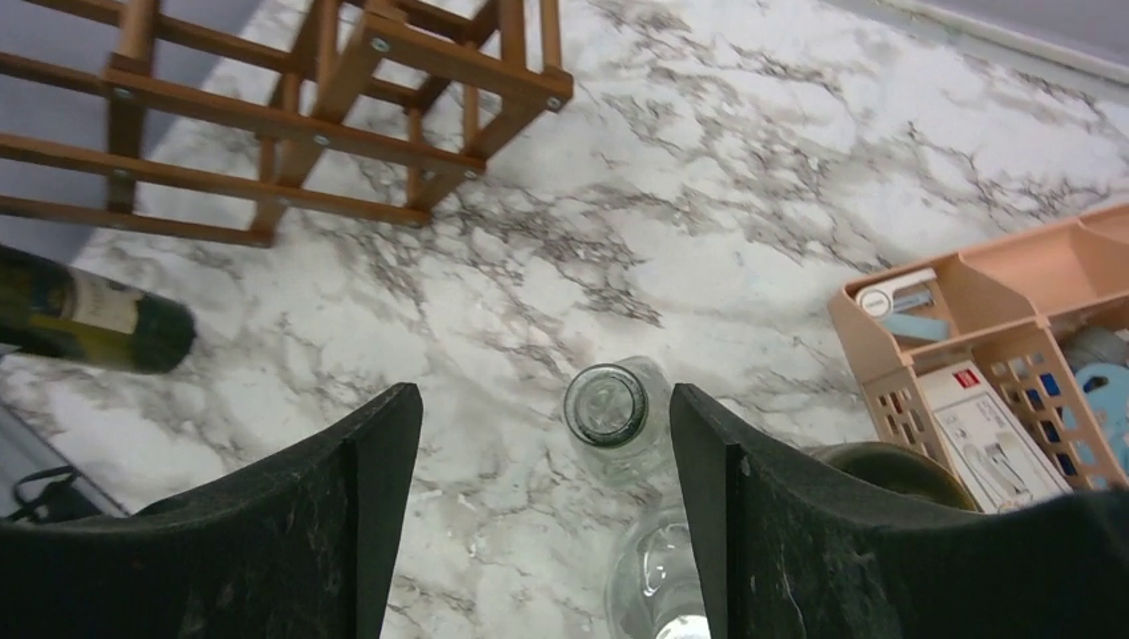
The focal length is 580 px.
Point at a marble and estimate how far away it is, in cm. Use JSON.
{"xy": [786, 149], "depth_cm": 48.0}
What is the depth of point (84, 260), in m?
0.58
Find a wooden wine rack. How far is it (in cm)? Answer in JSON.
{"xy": [413, 33], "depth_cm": 29.6}
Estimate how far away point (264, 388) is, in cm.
51.2
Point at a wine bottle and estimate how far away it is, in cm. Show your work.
Position in the image: (80, 318)
Endpoints: (88, 364), (99, 276)
Span in pixels = sqrt((99 - 88)^2 + (364 - 276)^2) = 89 px
Real span: about 7.1 cm
Depth = focal length * real span / span in pixels = 580 * 7.1 / 89 = 46.3 cm
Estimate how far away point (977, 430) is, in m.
0.36
